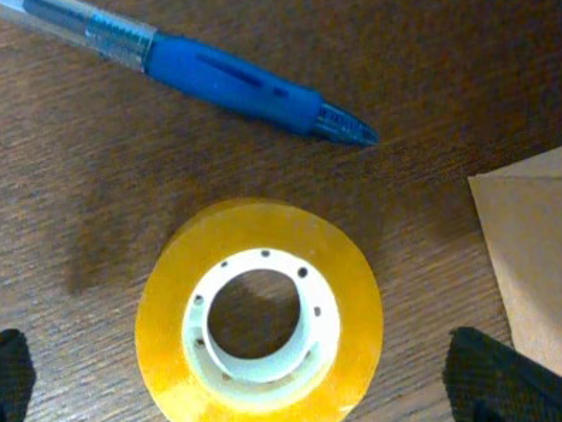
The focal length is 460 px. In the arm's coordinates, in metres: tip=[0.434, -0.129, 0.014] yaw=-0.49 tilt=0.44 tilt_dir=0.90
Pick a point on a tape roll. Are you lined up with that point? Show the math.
Tape roll: pixel (276, 398)
Going straight down, the gripper lands at: (232, 319)
Offset right in the image ≈ 0.009 m
Offset up in the image ≈ -0.013 m
Image right, in the arm's axes = (cos(yaw), sin(yaw)) = (cos(-0.49), sin(-0.49)) = (0.882, -0.471)
Image up, in the arm's axes = (-sin(yaw), cos(yaw)) = (0.471, 0.882)
Move = offset right × image right + offset up × image up = 0.009 × (0.882, -0.471) + (-0.013) × (0.471, 0.882) = (0.002, -0.016) m
New position = tip + move = (0.434, -0.129) + (0.002, -0.016) = (0.436, -0.145) m
Length of the move = √(0.002² + (-0.016)²) = 0.016 m
Lined up (within 0.02 m)? 0.016 < 0.02, so yes
